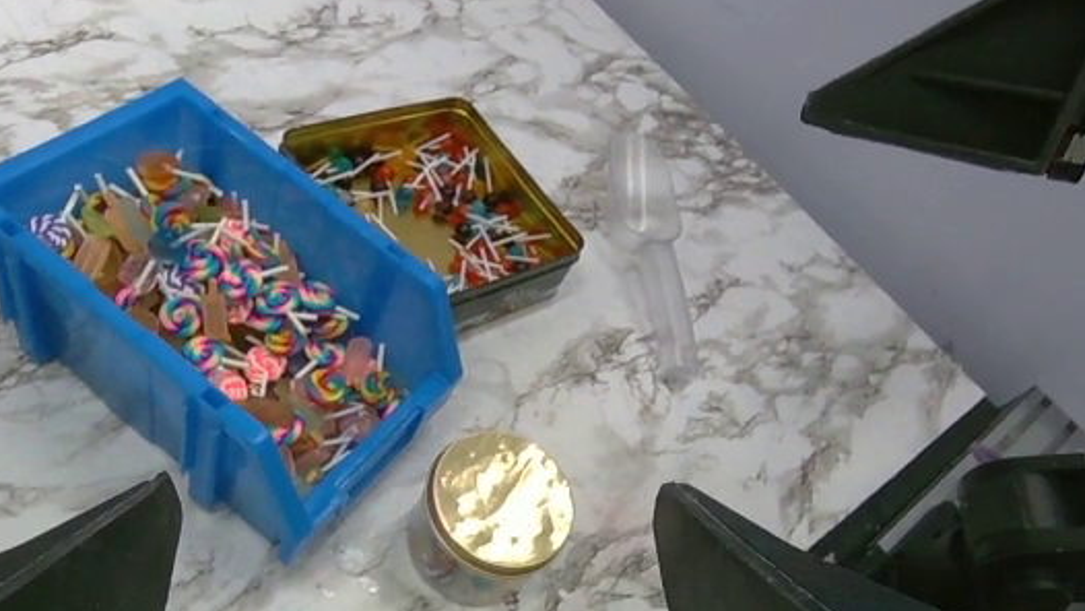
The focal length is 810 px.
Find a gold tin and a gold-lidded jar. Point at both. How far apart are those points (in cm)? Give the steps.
Gold tin: pixel (518, 287), depth ≈ 57.5 cm
Gold-lidded jar: pixel (491, 508), depth ≈ 43.7 cm
Offset across the image ≈ 14.0 cm
Depth offset = 57.5 - 43.7 = 13.8 cm
Total distance = √(offset across the image² + depth offset²) = √(14.0² + 13.8²) = 19.7 cm
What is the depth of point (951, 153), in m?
0.279
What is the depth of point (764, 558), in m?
0.104
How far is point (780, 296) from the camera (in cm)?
71.5
